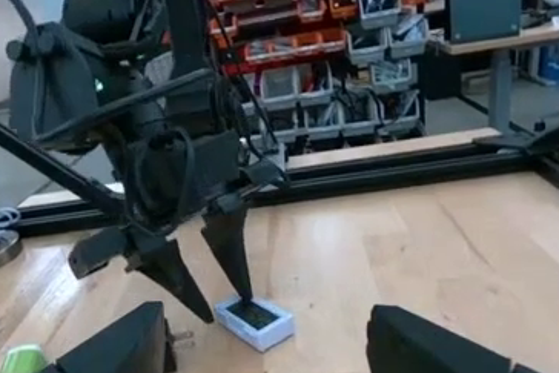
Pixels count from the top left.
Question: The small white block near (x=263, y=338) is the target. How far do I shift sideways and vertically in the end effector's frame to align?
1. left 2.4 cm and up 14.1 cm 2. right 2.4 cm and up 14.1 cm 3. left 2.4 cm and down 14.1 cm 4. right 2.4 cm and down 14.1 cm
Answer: 4

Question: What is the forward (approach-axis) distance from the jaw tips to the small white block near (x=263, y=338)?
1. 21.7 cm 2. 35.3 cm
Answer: 1

